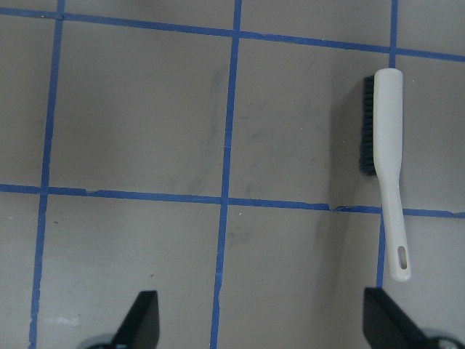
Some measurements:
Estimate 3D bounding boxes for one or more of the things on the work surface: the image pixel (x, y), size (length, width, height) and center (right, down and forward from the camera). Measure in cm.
white brush: [381, 149], [27.1, 3.8, 7.8], [20.8, -0.5, 45.6] cm

